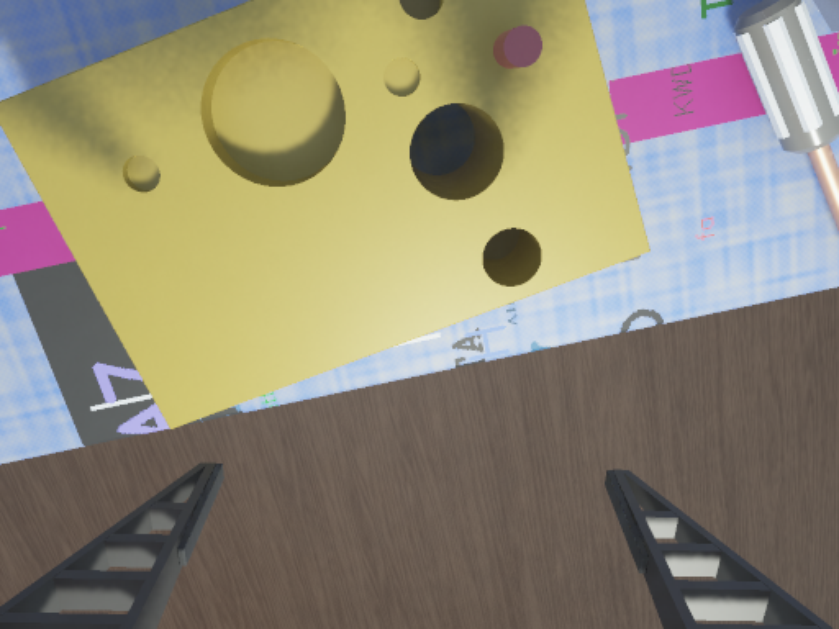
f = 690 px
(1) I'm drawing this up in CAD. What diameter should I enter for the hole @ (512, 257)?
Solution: approximately 2 centimeters
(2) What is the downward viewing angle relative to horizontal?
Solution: approximately 71°
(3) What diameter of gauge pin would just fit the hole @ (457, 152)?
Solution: approximately 3 centimeters
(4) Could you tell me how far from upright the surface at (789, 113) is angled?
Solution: approximately 37°
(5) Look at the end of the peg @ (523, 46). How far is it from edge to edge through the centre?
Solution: approximately 1 centimeter
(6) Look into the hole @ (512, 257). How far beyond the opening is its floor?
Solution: approximately 4 centimeters
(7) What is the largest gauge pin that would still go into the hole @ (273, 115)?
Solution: approximately 5 centimeters
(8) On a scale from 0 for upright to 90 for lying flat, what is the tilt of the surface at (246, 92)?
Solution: approximately 90°
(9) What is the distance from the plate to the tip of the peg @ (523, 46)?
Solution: approximately 2 centimeters
